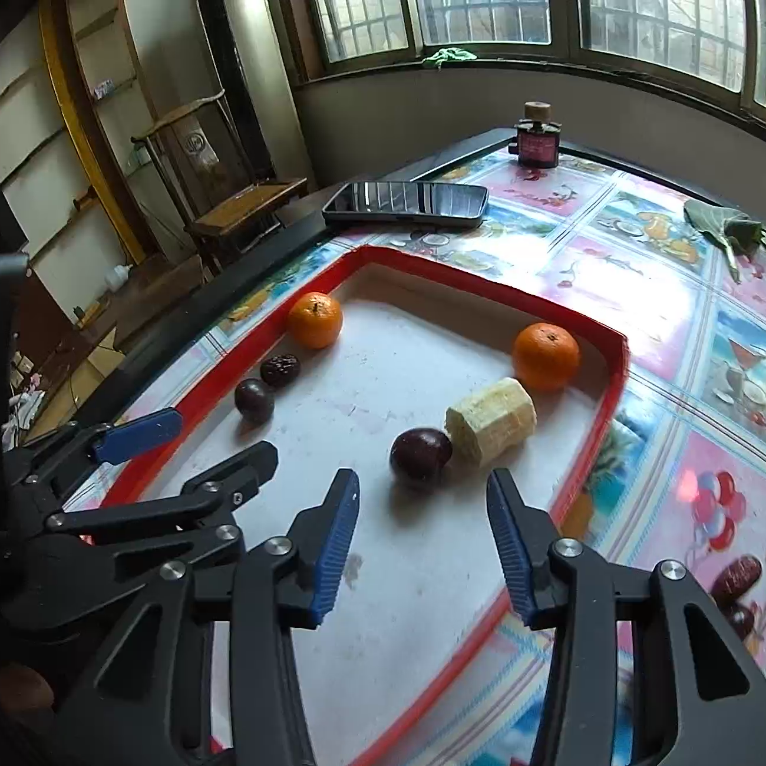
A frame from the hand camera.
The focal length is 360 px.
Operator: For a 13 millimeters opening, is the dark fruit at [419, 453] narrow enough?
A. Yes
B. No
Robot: B
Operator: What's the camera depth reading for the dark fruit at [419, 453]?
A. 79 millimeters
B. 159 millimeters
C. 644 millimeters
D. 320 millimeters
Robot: B
